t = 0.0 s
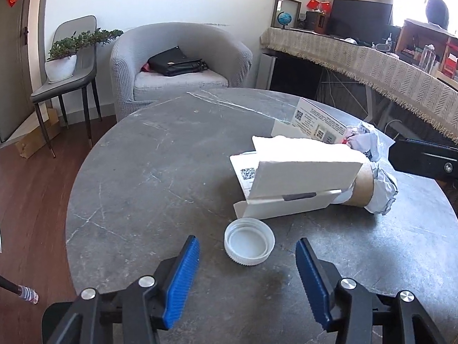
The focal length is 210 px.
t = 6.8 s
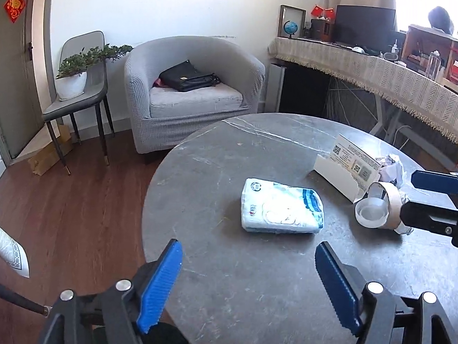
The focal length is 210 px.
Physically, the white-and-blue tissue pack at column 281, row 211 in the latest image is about 7.9 centimetres in length.
